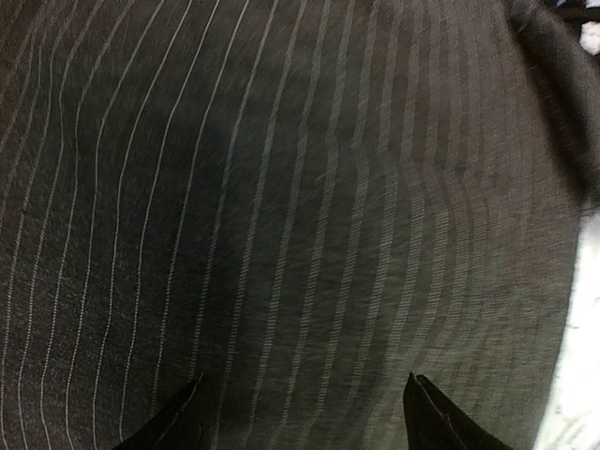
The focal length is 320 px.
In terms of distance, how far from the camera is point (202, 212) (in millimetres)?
106

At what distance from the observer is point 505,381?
143 millimetres

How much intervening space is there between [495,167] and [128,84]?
175 mm

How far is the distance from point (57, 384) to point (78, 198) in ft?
0.23

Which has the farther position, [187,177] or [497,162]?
[497,162]

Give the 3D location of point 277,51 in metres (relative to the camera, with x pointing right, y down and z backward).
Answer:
(-0.012, -0.073, -0.114)

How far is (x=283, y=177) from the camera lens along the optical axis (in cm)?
11.5

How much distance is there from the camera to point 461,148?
0.455 ft

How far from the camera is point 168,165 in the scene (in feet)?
0.34

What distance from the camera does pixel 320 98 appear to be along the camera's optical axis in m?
0.12

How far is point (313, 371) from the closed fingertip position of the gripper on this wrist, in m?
0.02

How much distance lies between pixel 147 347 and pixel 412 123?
142 mm

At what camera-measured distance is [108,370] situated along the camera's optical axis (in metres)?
0.09

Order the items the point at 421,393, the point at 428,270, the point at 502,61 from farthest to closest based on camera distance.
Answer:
the point at 502,61, the point at 428,270, the point at 421,393

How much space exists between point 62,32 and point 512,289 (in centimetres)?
25.0

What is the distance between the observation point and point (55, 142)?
9.1 centimetres

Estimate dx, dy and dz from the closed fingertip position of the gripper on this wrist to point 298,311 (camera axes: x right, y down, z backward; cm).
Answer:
(-0.4, -2.4, -2.1)

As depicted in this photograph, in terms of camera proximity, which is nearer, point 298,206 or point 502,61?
point 298,206

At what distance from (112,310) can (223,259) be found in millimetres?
45

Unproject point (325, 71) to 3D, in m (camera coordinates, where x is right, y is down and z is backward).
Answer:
(0.008, -0.066, -0.121)

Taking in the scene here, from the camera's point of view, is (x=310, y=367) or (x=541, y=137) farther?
(x=541, y=137)

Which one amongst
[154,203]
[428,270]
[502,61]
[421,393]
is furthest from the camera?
[502,61]

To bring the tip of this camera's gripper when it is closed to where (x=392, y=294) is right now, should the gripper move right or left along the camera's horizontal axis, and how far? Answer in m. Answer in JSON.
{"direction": "right", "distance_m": 0.034}

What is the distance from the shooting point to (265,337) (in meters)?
0.11

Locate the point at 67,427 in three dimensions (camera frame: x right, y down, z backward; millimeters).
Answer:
(-95, 78, -84)

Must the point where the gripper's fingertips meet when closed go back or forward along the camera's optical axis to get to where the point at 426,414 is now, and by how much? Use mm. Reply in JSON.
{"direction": "back", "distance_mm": 20}

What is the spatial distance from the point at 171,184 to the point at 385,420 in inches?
5.15
